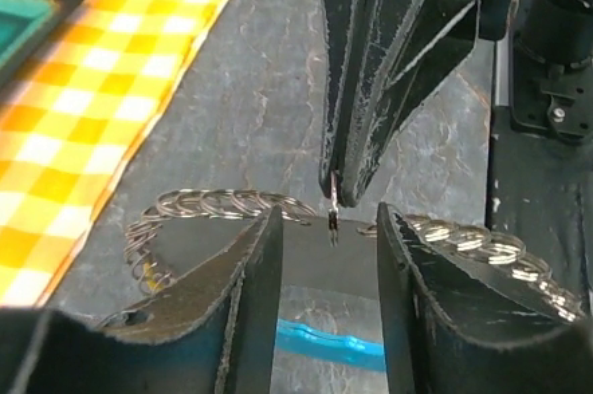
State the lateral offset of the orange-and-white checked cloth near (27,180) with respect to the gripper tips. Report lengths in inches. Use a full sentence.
The lateral shift required before the jaws line up with the orange-and-white checked cloth near (27,180) is 8 inches left.
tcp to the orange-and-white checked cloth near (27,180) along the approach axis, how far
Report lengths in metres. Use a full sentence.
The along-axis distance from the fingertips to the orange-and-white checked cloth near (27,180) works out to 0.13 metres.
